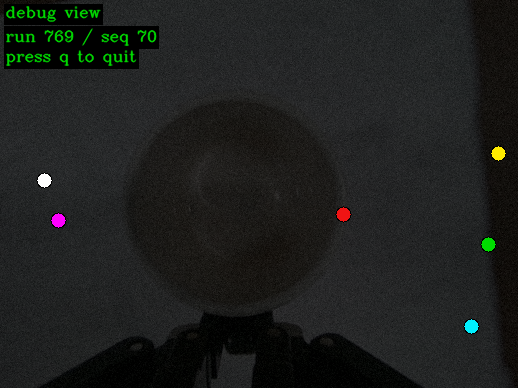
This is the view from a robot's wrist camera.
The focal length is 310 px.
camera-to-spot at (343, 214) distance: 5.3 in
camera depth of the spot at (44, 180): 12.1 in
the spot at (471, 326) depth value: 11.5 in
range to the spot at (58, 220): 12.2 in
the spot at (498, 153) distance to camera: 11.2 in
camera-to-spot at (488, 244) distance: 11.3 in
